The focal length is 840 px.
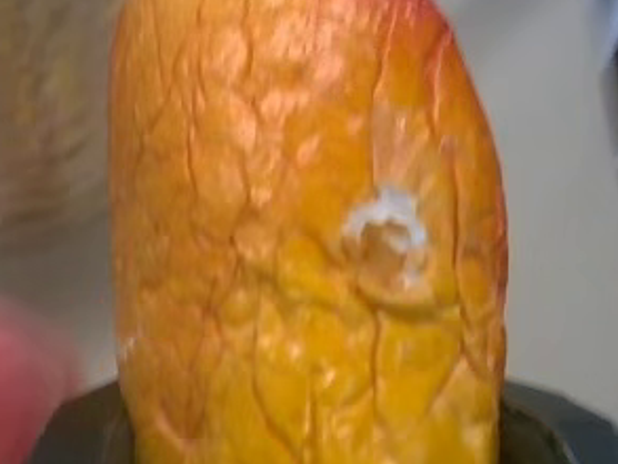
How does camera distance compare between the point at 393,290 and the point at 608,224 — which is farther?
the point at 608,224

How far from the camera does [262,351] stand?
0.070 m

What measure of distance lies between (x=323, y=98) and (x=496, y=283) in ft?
0.079

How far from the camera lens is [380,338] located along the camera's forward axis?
0.071m

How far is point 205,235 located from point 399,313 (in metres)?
0.019

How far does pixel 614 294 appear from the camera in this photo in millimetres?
257

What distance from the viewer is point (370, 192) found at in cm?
7.6

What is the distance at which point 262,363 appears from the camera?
0.070 meters

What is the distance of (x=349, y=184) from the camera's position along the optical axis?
76mm

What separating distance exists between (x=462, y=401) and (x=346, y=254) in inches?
0.64

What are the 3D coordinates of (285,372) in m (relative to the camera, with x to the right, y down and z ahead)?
(-0.002, 0.012, 0.069)

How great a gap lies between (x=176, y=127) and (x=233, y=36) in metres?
0.010

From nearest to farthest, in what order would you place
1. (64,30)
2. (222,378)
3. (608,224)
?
(222,378), (64,30), (608,224)

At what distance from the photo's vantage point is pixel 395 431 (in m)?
0.068

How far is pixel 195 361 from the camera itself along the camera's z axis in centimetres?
7.2

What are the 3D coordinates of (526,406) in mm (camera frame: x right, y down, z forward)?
(20, 16, 77)

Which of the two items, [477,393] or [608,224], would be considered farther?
[608,224]

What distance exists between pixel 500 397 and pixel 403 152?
24 mm

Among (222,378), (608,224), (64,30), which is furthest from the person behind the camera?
(608,224)

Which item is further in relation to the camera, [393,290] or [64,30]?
[64,30]

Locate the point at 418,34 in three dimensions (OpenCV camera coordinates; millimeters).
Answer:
(10, -19, 86)

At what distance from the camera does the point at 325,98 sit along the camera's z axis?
0.079 meters
